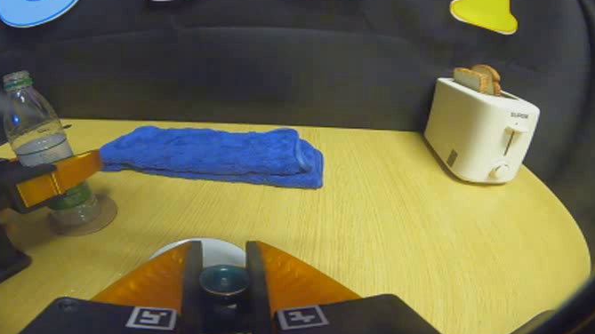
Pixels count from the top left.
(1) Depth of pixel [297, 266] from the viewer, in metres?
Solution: The depth is 0.119 m.
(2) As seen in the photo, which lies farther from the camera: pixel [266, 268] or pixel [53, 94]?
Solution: Probably pixel [53, 94].
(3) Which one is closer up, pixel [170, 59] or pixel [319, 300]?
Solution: Pixel [319, 300] is closer.
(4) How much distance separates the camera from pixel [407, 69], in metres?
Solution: Estimated at 0.439 m.
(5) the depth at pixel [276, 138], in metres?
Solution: About 0.450 m.
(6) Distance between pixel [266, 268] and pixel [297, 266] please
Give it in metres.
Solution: I get 0.015 m.
